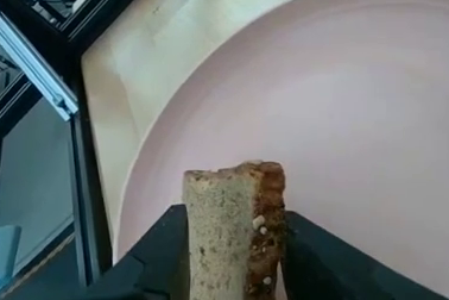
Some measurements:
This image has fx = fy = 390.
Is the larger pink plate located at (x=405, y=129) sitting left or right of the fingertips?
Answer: right
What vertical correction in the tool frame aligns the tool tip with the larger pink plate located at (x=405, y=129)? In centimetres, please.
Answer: up by 1.5 cm
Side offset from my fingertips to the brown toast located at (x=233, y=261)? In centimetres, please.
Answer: left by 0.5 cm
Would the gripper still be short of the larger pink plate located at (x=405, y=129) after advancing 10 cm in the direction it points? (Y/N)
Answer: N
